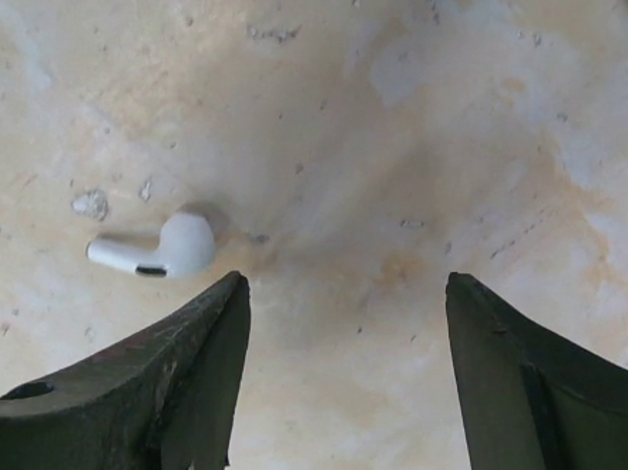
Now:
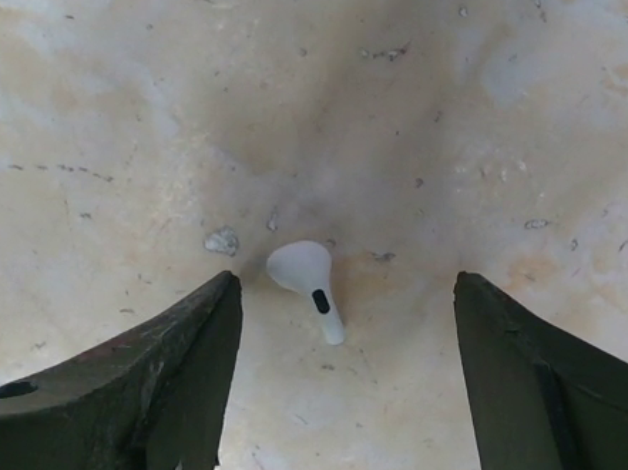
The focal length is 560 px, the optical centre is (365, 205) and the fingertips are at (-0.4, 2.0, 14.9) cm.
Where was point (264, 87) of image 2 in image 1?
[145, 52]
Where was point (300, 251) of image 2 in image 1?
[187, 225]
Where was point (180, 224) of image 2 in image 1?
[47, 181]
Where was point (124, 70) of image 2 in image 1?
out of view
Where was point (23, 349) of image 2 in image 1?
out of view
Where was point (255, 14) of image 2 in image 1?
out of view
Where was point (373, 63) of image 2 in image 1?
[262, 42]
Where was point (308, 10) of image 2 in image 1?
out of view
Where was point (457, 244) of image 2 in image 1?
[333, 234]
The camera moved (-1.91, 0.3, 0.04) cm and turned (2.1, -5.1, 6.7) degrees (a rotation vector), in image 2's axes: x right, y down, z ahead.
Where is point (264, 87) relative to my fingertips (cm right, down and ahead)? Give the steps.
Match in image 1: (145, 52)
Lens distortion: small
With the camera's turn undone = (145, 52) rotated by (-2.1, 5.1, -6.7) degrees = (188, 101)
Parallax in x = 188 - 264 = -76 px
Pixels from centre = 188 - 365 = -177 px
Depth = (focal length × move right - pixels from centre × move ahead) / parallax = (560 × (-1.91) - (-177) × 0.04) / (-76) = (-1069.6 - (-7.08)) / (-76) = -1062.52 / (-76) = 14.0 cm
Right of the camera = (x - centre x) × depth / focal length = (264 - 365) × 14.0 / 560 = -2.5 cm
Down from the camera = (y - centre y) × depth / focal length = (87 - 205) × 14.0 / 560 = -3.0 cm
Offset = (right, down, depth) - fingertips = (-2.5, -3.0, 14.0) - (-0.4, 2.0, 14.9) = (-2.1, -5.0, -0.9) cm
If I closed now, would that point be between the fingertips? no
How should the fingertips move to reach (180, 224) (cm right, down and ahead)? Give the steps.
Match in image 1: (47, 181)
Lens distortion: small
With the camera's turn undone = (47, 181) rotated by (-2.1, 5.1, -6.7) degrees = (110, 235)
Parallax in x = 110 - 180 = -70 px
Pixels from centre = 110 - 365 = -255 px
Depth = (focal length × move right - pixels from centre × move ahead) / parallax = (560 × (-1.91) - (-255) × 0.04) / (-70) = (-1069.6 - (-10.2)) / (-70) = -1059.4 / (-70) = 15.1 cm
Right of the camera = (x - centre x) × depth / focal length = (180 - 365) × 15.1 / 560 = -5.0 cm
Down from the camera = (y - centre y) × depth / focal length = (224 - 205) × 15.1 / 560 = 0.5 cm
Offset = (right, down, depth) - fingertips = (-5.0, 0.5, 15.1) - (-0.4, 2.0, 14.9) = (-4.6, -1.5, 0.2) cm
If I closed now, would that point be between the fingertips? maybe
